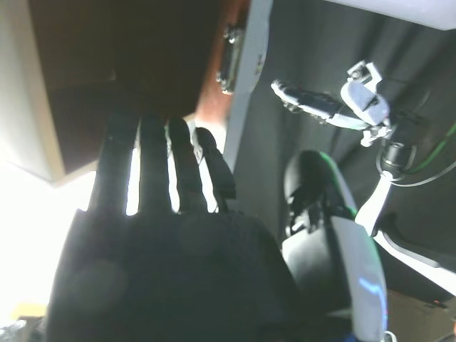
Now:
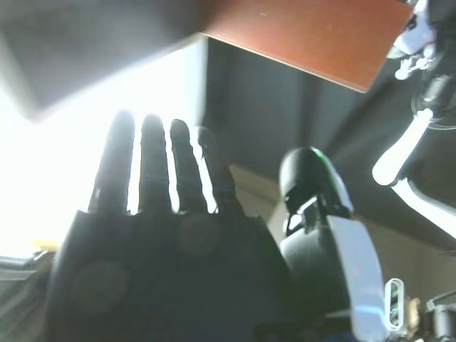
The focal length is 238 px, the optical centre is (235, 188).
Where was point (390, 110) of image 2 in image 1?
[357, 171]
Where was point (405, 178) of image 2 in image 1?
[380, 231]
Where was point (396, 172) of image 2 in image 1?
[373, 224]
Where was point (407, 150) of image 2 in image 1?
[378, 205]
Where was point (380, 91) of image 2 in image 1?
[347, 156]
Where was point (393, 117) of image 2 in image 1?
[361, 178]
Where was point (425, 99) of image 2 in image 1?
[386, 161]
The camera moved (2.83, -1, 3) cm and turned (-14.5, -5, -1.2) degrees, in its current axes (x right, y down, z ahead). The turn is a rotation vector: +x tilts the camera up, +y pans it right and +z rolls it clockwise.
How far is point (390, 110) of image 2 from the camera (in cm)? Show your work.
In image 1: (357, 171)
Lens distortion: small
Corrected for the turn = (357, 171) rotated by (14.5, 5, 1.2) degrees = (393, 108)
Shift in x = 393 - 390 = 3 px, too small to triangulate
Estimated depth: about 80.1 cm
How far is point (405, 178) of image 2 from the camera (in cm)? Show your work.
In image 1: (380, 231)
Lens distortion: small
Corrected for the turn = (380, 231) rotated by (14.5, 5, 1.2) degrees = (407, 174)
Shift in y = 174 - 178 = -4 px, too small to triangulate
Estimated depth: about 57.6 cm
